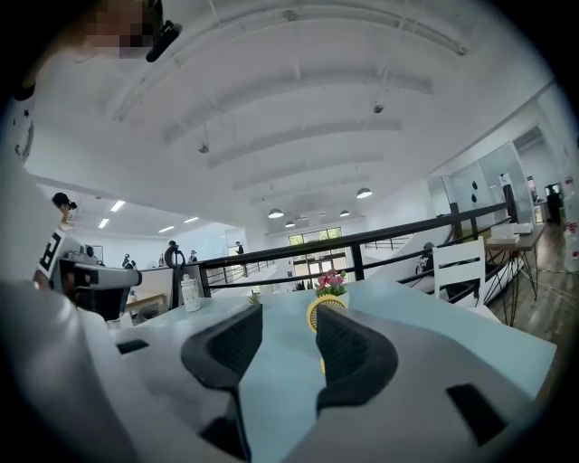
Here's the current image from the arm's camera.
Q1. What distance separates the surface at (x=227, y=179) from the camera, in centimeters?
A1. About 396.2 cm.

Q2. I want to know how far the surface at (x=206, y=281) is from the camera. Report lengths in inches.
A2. I'd estimate 39.9 in.

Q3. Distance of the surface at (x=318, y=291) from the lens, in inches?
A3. It's about 16.7 in away.

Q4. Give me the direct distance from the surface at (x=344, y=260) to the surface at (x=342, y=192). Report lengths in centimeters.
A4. roughly 359.1 cm

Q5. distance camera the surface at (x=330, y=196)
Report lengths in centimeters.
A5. About 597.9 cm from the camera.

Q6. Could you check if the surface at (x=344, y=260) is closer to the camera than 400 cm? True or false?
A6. false

